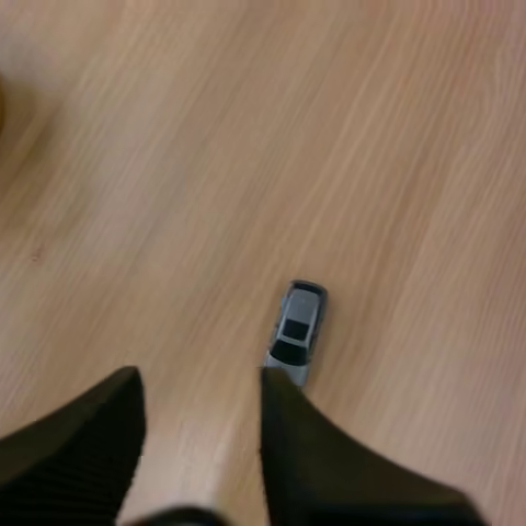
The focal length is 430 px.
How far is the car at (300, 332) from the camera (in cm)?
24.6
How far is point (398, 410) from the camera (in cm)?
25.5
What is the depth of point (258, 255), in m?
0.273
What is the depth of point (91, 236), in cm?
27.8
